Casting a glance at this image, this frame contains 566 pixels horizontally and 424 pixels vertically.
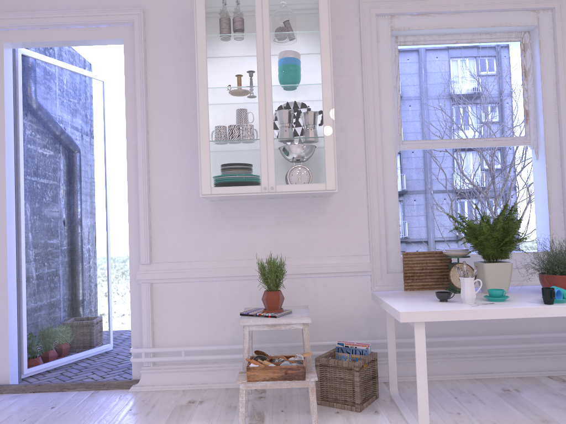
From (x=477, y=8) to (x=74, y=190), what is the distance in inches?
132

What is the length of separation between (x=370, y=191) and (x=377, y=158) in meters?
0.24

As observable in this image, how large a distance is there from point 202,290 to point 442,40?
2.43 m

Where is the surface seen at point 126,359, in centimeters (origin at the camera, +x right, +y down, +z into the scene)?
(-128, 121, 402)

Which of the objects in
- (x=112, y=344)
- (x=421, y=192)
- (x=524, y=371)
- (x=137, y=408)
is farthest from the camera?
(x=421, y=192)

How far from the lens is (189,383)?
3228mm

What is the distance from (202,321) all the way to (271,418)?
0.88 meters

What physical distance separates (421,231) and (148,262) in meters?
4.38

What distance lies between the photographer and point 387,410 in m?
2.71

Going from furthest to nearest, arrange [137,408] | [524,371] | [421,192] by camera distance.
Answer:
1. [421,192]
2. [524,371]
3. [137,408]

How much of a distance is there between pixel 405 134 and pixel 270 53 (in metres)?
1.16

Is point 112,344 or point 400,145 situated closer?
point 400,145

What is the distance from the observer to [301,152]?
115 inches

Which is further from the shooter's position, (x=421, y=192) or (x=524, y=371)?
(x=421, y=192)

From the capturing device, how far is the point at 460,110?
3.48 meters

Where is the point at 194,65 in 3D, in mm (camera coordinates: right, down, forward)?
(-606, -1002, 3346)

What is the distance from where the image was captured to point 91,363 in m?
3.94

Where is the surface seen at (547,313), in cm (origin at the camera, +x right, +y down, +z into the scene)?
(123, 47, 228)

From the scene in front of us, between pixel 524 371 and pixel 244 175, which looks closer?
pixel 244 175

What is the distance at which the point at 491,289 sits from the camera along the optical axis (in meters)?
2.54

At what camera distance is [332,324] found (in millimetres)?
3285

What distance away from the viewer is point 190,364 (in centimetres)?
327

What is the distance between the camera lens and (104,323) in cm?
423
